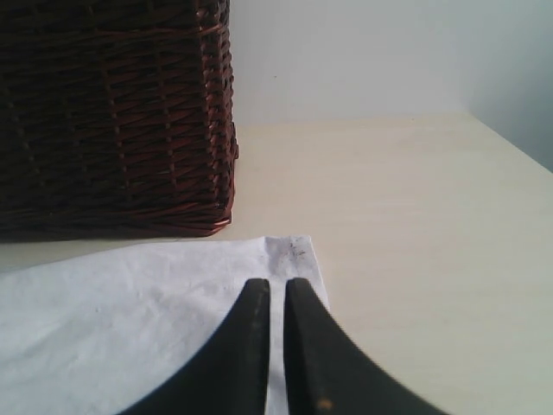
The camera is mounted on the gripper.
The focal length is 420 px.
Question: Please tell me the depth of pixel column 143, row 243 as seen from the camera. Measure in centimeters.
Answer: Depth: 44.7cm.

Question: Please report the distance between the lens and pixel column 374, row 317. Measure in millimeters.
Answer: I'd estimate 354mm.

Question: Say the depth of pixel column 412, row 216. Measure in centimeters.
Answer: 47.5cm, roughly.

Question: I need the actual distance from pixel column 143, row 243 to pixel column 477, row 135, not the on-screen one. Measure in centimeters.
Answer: approx 51.2cm

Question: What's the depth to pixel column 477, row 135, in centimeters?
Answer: Maybe 65.4cm.

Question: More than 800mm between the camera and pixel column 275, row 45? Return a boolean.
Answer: false

